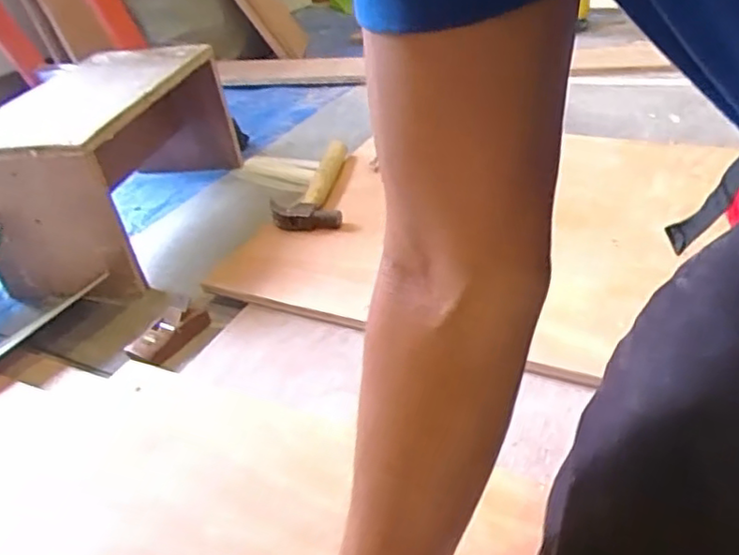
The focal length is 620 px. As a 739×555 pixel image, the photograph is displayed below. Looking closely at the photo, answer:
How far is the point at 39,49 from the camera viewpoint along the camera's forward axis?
1454mm

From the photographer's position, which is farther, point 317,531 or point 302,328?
point 302,328

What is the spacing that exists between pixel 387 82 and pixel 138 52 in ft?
3.552

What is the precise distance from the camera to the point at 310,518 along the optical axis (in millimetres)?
537

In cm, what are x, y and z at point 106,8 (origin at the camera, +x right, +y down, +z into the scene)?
(-45.3, -46.3, 110.5)

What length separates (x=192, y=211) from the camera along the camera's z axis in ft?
3.865

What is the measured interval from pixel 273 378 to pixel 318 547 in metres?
0.252

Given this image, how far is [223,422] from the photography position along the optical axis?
66.1 centimetres

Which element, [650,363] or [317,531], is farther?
[317,531]

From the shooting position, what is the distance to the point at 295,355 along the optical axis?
766mm

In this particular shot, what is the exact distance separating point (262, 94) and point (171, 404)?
1.084 m

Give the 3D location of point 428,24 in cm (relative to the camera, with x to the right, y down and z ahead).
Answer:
(2.1, -9.1, 22.2)

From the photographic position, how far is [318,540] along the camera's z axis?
0.517 metres

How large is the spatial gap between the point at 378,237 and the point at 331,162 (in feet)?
0.818

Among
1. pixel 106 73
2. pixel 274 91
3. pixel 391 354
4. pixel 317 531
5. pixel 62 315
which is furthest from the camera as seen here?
pixel 274 91

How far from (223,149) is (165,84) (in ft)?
0.755

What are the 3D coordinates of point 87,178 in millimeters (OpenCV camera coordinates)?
(-372, -131, 847)

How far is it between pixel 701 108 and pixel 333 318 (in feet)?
2.895

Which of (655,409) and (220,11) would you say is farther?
(220,11)

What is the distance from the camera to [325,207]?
39.83 inches

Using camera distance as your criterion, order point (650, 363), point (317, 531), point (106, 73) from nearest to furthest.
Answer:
point (650, 363) → point (317, 531) → point (106, 73)

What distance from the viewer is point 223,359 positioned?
0.759 m

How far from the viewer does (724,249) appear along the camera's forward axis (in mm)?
358
